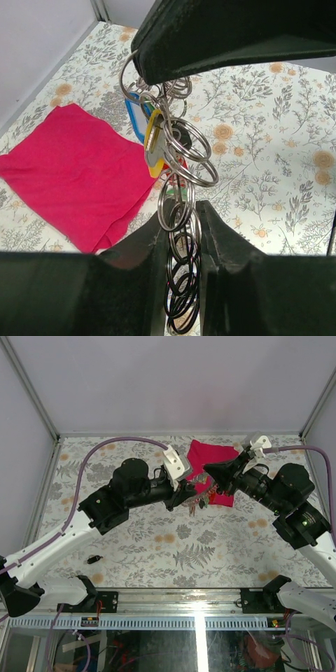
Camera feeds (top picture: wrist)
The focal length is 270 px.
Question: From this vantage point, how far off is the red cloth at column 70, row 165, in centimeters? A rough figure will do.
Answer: 56 cm.

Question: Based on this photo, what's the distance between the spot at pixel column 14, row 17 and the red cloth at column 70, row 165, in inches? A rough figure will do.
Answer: 14 in.

